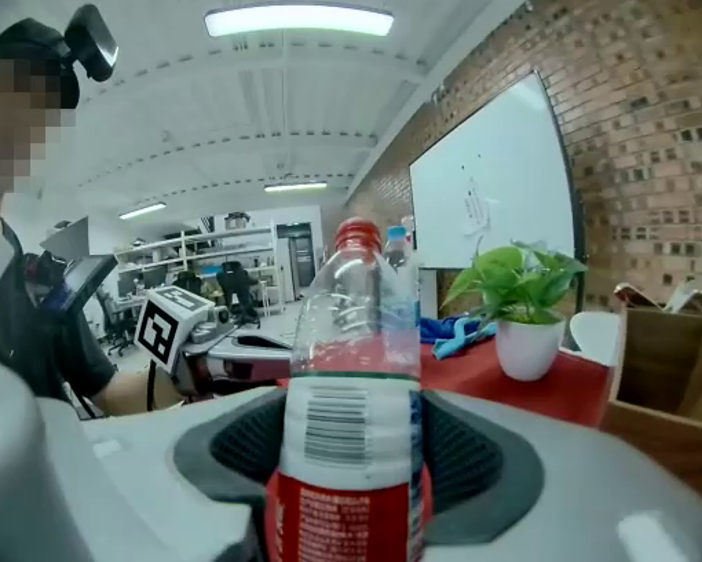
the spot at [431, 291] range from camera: 1.955 metres
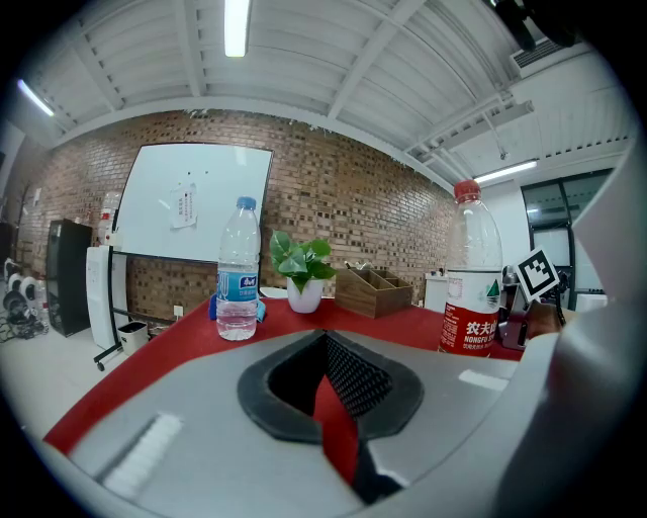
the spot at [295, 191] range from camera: 1.434 metres
